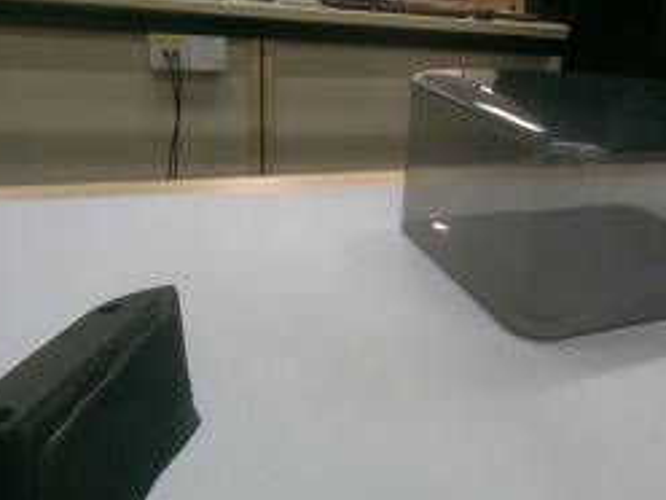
Input: Depth check: which is nearer the camera, the point at (x=664, y=299) or the box seen at (x=619, y=197)?
Output: the box seen at (x=619, y=197)
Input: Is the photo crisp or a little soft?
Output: The photo is a little soft and grainy, with fine details not sharply defined.
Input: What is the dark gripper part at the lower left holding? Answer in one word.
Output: Nothing
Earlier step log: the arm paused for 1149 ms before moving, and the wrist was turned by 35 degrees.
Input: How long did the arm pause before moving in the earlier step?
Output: The arm paused for 1149 ms before moving.
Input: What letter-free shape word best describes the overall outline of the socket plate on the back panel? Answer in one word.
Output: Rectangular
